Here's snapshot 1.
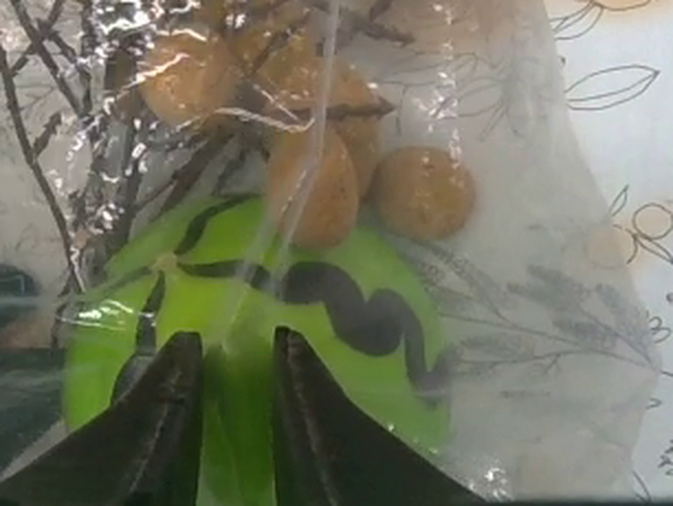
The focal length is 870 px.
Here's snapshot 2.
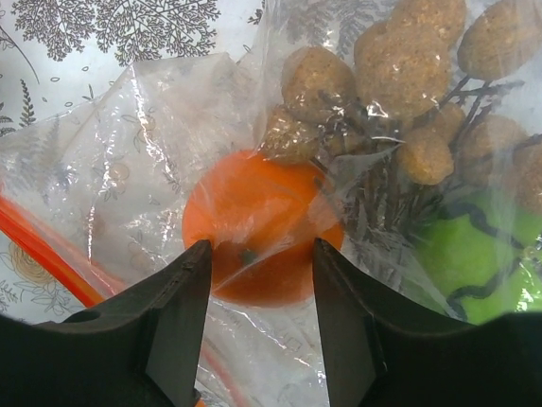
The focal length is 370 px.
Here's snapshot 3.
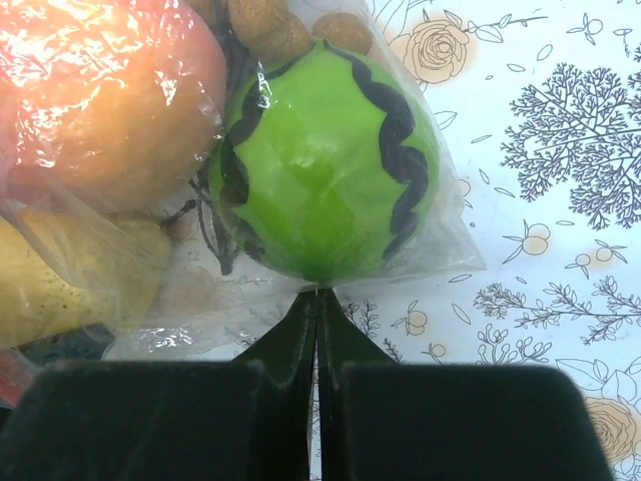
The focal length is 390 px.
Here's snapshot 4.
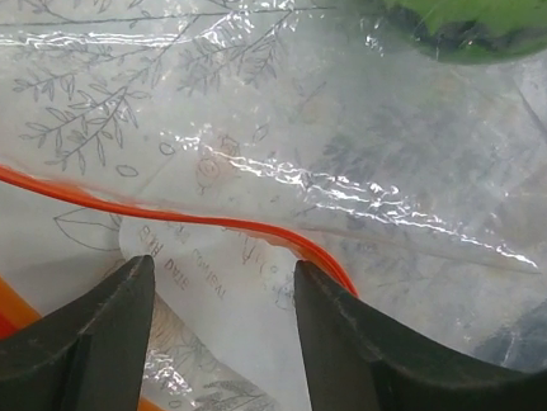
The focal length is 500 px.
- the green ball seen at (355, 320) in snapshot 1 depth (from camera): 16.4 cm
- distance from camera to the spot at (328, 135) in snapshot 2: 17.6 cm
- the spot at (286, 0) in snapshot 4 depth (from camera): 18.1 cm
